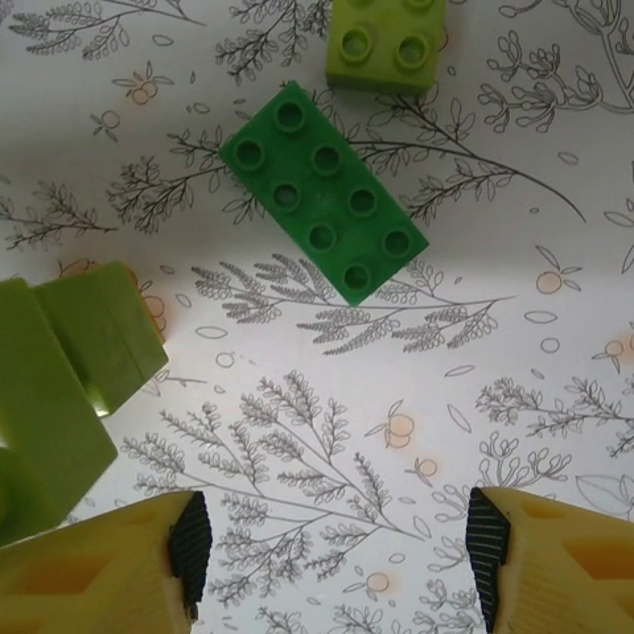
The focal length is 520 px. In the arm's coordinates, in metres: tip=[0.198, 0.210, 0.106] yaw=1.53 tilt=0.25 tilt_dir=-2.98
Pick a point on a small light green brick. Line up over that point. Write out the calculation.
Small light green brick: at (387, 41)
Spot straight below the gripper: (348, 363)
Gap right in the image: about 0.013 m
Gap up in the image: about 0.101 m
Image right, in the arm's axes = (cos(yaw), sin(yaw)) = (cos(1.53), sin(1.53)) = (0.041, 0.999)
Image up, in the arm's axes = (-sin(yaw), cos(yaw)) = (-0.999, 0.041)
Move = gap right * image right + gap up * image up = 0.013 * (0.041, 0.999) + 0.101 * (-0.999, 0.041) = (-0.100, 0.017) m
Target = tip + move = (0.198, 0.210) + (-0.100, 0.017) = (0.098, 0.227) m
Length of the move = sqrt((-0.100)^2 + 0.017^2) = 0.101 m
Lined up before the move (within 0.02 m)? 0.101 >= 0.02, so no
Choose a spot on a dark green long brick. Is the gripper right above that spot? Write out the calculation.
Dark green long brick: at (322, 193)
Spot straight below the gripper: (348, 363)
Gap right in the image: about -0.006 m
Gap up in the image: about 0.059 m
Image right, in the arm's axes = (cos(yaw), sin(yaw)) = (cos(1.53), sin(1.53)) = (0.041, 0.999)
Image up, in the arm's axes = (-sin(yaw), cos(yaw)) = (-0.999, 0.041)
Move = gap right * image right + gap up * image up = -0.006 * (0.041, 0.999) + 0.059 * (-0.999, 0.041) = (-0.059, -0.004) m
Target = tip + move = (0.198, 0.210) + (-0.059, -0.004) = (0.139, 0.206) m
Length of the move = sqrt((-0.059)^2 + (-0.004)^2) = 0.059 m
Lined up (within 0.02 m)? 0.059 >= 0.02, so no
